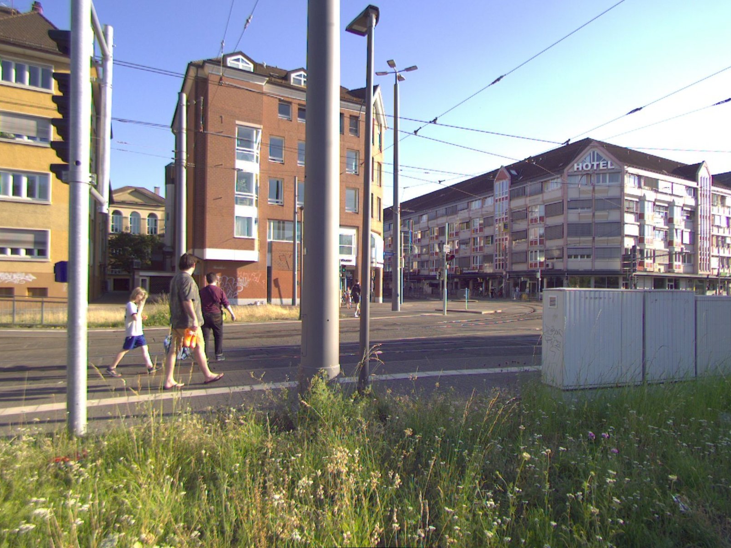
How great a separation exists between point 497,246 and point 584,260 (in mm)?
15764

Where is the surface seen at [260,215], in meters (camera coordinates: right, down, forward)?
(-8.23, -4.42, 35.67)

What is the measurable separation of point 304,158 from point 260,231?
32103mm

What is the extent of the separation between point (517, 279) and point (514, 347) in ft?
194

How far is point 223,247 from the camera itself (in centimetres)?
3332

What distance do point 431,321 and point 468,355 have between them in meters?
8.47

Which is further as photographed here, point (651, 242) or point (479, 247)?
point (479, 247)

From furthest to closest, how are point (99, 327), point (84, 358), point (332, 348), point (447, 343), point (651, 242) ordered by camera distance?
point (651, 242), point (99, 327), point (447, 343), point (332, 348), point (84, 358)

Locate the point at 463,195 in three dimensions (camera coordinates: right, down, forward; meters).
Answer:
(17.09, -13.13, 77.61)

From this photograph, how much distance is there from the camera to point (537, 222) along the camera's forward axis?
61.7 m

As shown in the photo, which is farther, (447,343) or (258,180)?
(258,180)

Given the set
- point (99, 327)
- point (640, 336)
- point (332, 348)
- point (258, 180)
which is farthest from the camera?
point (258, 180)

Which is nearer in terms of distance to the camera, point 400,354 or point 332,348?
point 400,354

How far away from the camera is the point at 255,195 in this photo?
35008 millimetres

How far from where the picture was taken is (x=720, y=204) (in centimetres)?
6793

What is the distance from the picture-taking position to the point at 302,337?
4.43 m

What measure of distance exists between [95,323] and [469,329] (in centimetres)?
1236

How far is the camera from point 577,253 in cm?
6311

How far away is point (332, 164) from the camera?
451cm

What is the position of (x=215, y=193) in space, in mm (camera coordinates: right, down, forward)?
(-10870, -5602, 33086)

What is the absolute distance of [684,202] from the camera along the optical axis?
206 ft

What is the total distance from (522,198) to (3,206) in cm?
5796

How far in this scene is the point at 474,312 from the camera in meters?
22.3
